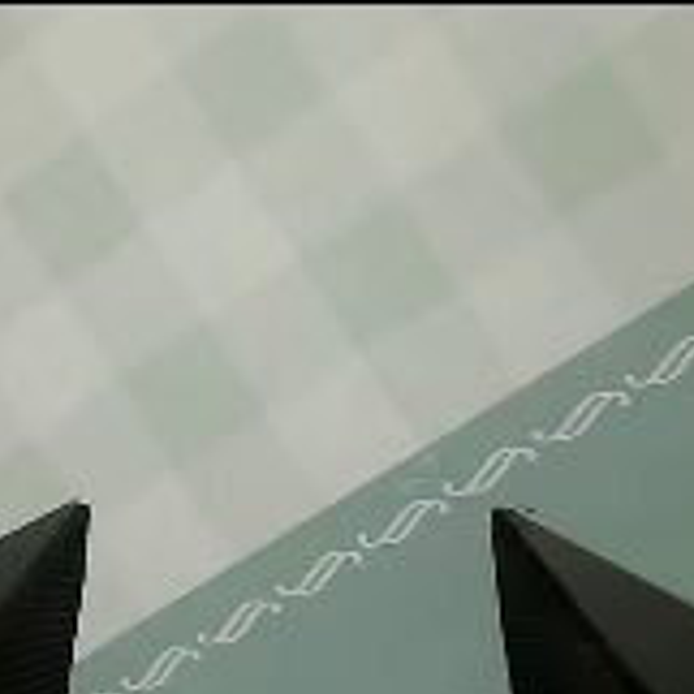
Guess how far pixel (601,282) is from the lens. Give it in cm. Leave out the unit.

34.4

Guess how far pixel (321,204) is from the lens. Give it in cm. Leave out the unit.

35.4

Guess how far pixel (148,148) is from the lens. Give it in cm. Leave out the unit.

35.9

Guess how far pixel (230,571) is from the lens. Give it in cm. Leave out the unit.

36.6

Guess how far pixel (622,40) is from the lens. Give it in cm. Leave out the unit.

33.8

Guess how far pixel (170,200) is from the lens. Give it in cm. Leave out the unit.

36.0

